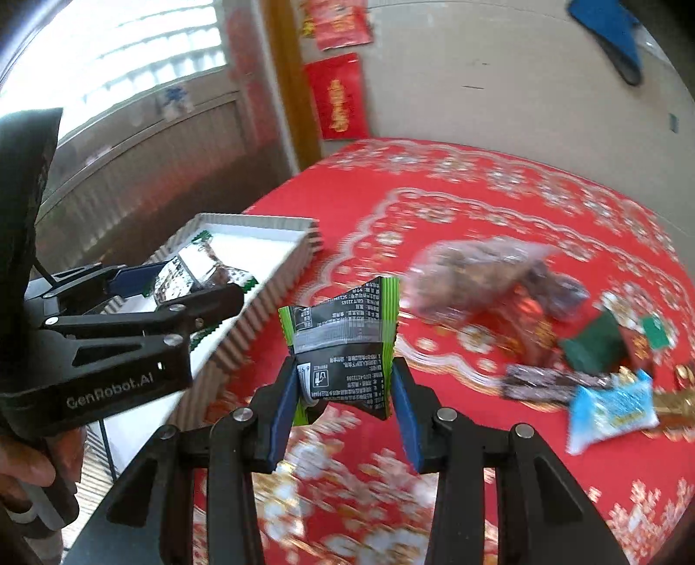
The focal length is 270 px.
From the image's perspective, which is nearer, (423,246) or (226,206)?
(423,246)

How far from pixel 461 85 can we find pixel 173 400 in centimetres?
74.4

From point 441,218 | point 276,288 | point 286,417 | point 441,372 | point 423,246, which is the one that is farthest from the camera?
point 441,218

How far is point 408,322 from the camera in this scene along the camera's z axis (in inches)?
8.58

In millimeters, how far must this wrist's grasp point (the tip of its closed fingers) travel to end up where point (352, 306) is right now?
36

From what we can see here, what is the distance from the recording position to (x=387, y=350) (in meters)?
0.108

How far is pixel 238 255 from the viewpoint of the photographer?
1.051 ft

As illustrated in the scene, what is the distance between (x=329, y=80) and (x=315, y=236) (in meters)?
0.593

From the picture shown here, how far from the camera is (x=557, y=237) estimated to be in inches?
10.35

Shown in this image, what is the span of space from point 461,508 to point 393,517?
12.0cm

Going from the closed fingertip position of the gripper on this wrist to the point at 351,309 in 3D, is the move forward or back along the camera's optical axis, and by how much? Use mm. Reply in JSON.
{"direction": "back", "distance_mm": 19}

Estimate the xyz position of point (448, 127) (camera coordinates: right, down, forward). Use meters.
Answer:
(0.251, -0.402, 0.520)

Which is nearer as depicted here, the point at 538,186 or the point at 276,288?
the point at 276,288

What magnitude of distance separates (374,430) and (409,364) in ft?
0.185

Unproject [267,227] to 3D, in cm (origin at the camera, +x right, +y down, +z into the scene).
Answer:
(-9.4, -8.1, 31.3)

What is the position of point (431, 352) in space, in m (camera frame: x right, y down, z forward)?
(0.067, 0.045, 0.195)

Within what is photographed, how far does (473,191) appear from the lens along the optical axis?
0.359m

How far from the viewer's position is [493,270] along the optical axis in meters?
0.177

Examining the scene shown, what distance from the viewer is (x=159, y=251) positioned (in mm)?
311

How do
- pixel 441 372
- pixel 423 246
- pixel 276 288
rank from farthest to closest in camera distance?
pixel 423 246
pixel 276 288
pixel 441 372

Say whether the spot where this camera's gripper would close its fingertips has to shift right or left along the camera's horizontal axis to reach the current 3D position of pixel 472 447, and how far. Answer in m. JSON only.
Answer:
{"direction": "right", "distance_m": 0.032}

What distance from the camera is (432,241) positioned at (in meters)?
0.286

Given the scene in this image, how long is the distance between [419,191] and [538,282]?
0.808 feet

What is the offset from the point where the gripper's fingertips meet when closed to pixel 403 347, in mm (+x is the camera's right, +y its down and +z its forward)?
(45, 6, 73)

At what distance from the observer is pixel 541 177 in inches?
15.12

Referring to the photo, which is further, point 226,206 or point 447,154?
point 226,206

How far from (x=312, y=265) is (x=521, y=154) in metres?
0.568
